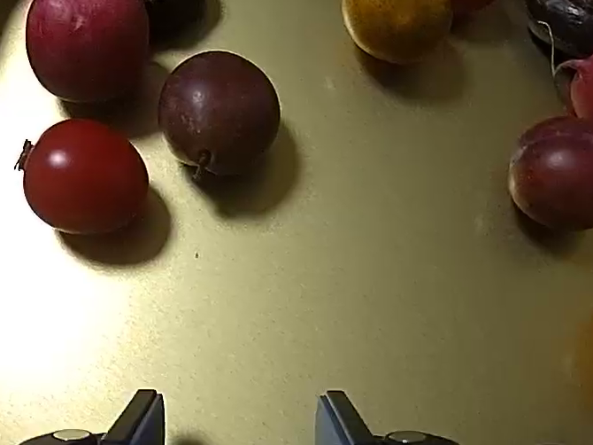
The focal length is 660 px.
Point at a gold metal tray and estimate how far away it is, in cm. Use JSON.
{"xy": [284, 294], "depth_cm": 20.4}
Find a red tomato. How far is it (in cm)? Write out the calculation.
Position in the image: (85, 174)
Edges: (23, 178), (148, 178)
Apparent span = 148 - 23 = 125 px
True span ≈ 3.7 cm
Distance from the camera = focal length * true span / apparent span = 660 * 3.7 / 125 = 19.5 cm
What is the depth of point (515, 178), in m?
0.200
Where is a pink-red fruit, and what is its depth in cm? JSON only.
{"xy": [85, 37], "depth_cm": 18.7}
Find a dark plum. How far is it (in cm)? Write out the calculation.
Position in the image: (219, 112)
Edges: (172, 70), (264, 156)
Apparent span = sqrt((264 - 172)^2 + (156 - 70)^2) = 126 px
True span ≈ 3.8 cm
Distance from the camera = focal length * true span / apparent span = 660 * 3.8 / 126 = 19.9 cm
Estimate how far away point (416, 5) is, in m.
0.204
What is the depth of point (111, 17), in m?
0.189
